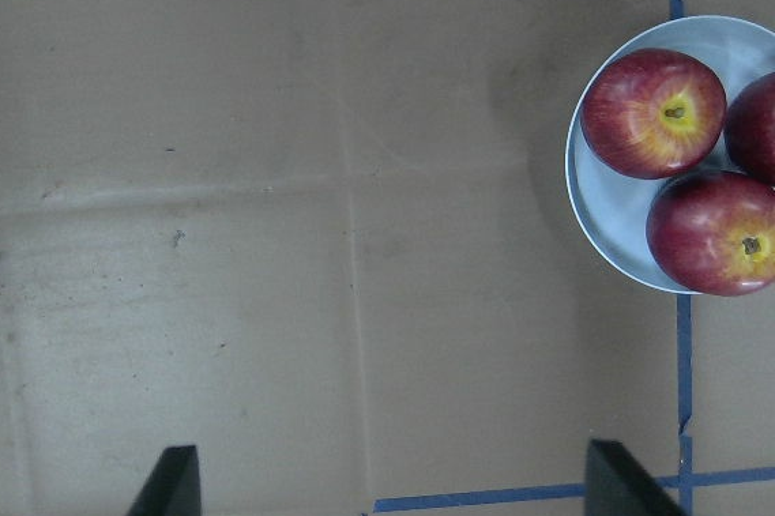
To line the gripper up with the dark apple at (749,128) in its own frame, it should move 236mm right and 99mm up.
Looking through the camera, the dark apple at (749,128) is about 383mm away.
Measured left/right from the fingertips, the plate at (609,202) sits 166mm right.
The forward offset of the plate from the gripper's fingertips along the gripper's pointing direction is 267mm.
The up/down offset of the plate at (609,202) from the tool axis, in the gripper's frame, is 53mm up.
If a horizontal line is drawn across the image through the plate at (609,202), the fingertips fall below it.
